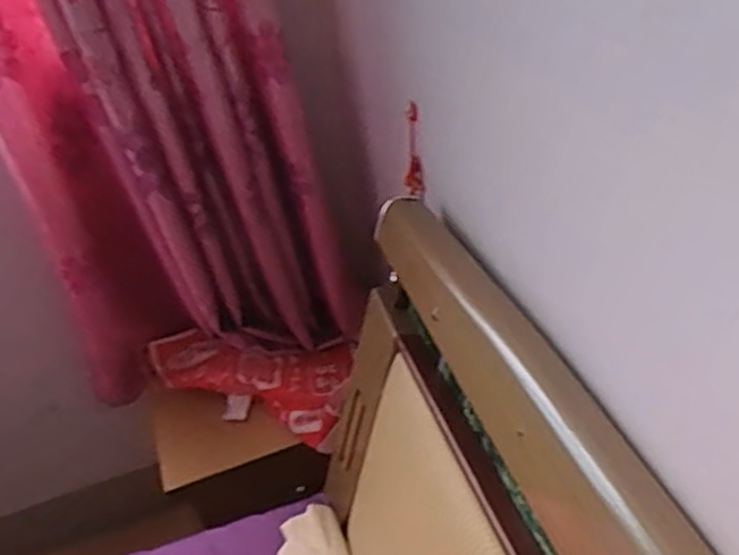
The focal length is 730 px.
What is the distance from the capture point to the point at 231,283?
137.5cm

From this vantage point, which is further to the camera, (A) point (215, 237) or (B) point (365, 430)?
(A) point (215, 237)

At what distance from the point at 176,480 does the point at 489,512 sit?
80.9cm

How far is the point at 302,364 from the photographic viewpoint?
1.441m

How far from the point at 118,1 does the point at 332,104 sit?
34.9 centimetres

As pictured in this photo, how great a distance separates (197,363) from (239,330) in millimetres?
180

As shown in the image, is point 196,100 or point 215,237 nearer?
point 196,100

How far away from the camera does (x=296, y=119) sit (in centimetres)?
122.0

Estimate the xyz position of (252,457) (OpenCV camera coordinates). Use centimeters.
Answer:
(-20.8, 33.6, 141.6)

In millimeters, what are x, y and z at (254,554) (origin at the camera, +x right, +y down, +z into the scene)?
(-163, 411, 1128)

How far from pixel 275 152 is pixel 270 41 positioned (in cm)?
19.6

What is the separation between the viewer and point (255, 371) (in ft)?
4.612

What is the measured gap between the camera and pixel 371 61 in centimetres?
119.7

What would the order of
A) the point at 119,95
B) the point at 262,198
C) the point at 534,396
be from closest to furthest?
the point at 534,396 < the point at 119,95 < the point at 262,198

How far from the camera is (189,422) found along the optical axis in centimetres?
148.6

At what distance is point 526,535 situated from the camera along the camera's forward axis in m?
0.682

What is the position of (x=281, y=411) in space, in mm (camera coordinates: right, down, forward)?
(-150, 243, 1370)

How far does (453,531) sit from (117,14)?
75.4 centimetres

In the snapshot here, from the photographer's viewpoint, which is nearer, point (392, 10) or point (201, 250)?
point (392, 10)

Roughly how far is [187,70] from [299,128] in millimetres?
190

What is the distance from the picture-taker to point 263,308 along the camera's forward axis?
146.1 centimetres

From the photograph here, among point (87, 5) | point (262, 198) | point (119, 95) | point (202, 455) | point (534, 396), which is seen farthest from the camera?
point (202, 455)

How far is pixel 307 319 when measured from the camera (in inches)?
57.79
